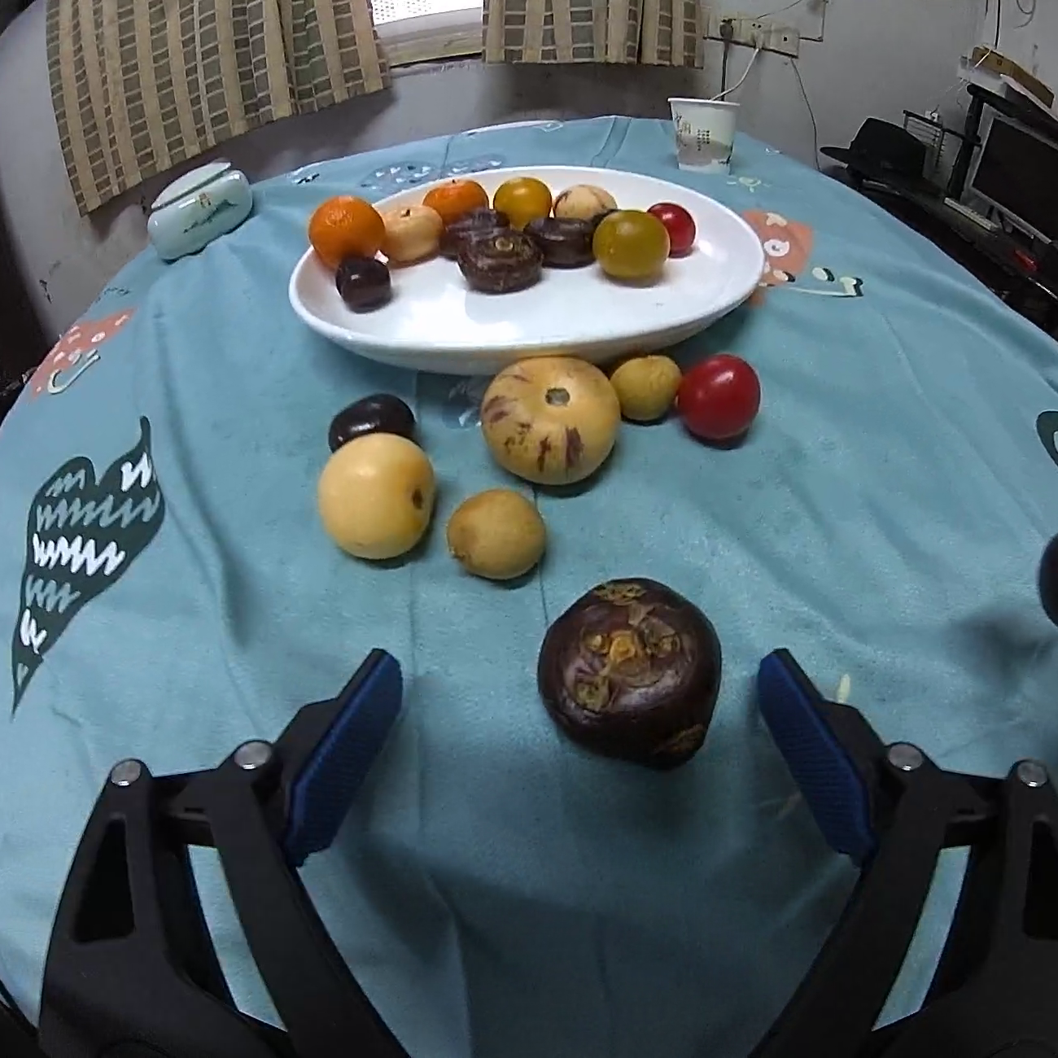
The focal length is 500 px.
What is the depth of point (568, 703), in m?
0.106
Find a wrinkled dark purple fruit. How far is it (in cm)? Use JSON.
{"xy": [629, 672], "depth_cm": 10.7}
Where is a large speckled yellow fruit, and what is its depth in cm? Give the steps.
Position in the image: (550, 420)
Opposite edges: (480, 421), (621, 421)
Apparent span = 621 - 480 = 141 px
Actual span ≈ 4.5 cm
Depth = focal length * actual span / apparent span = 500 * 4.5 / 141 = 16.0 cm
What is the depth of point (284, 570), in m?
0.146
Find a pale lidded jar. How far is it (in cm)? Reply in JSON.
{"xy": [202, 210], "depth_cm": 34.6}
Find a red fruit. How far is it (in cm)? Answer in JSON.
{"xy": [719, 397], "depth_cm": 16.4}
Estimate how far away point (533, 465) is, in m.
0.154
